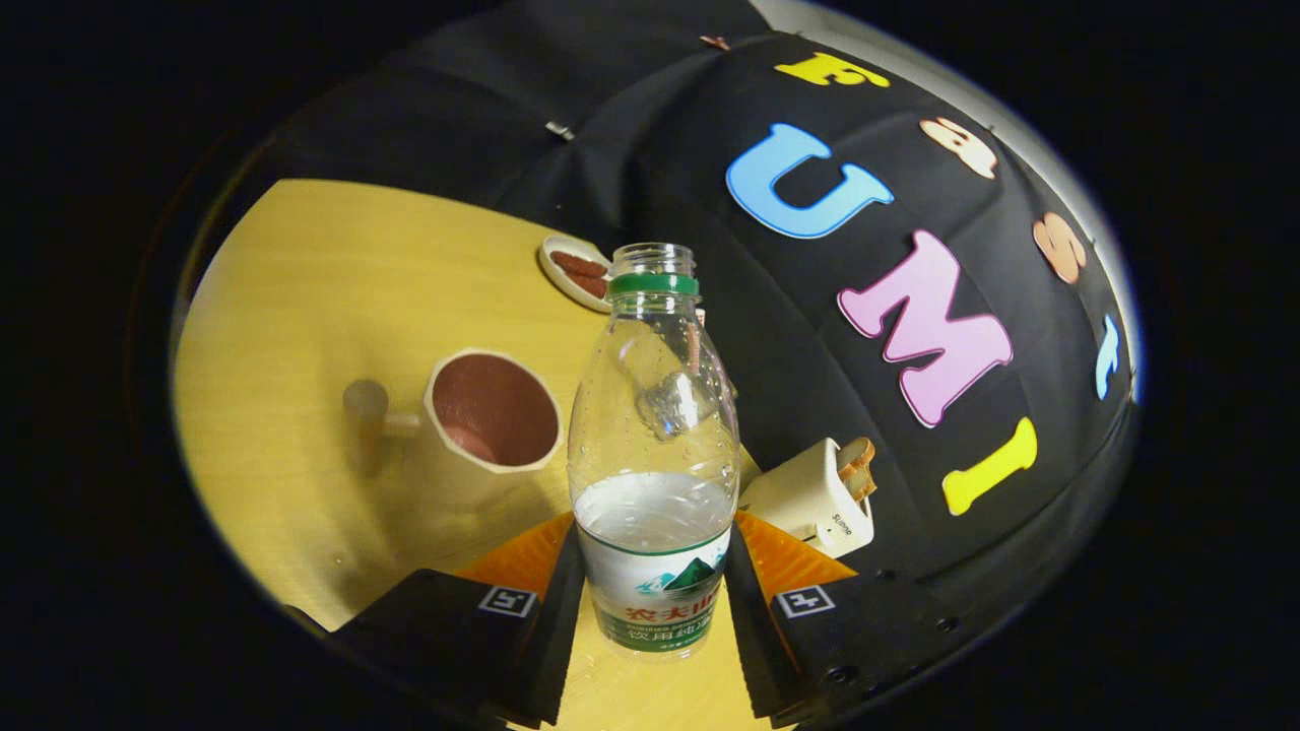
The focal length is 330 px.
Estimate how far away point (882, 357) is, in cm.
51.1
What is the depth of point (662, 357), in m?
0.102
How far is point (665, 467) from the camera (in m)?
0.098
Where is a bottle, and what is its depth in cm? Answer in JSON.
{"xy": [652, 424], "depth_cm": 9.8}
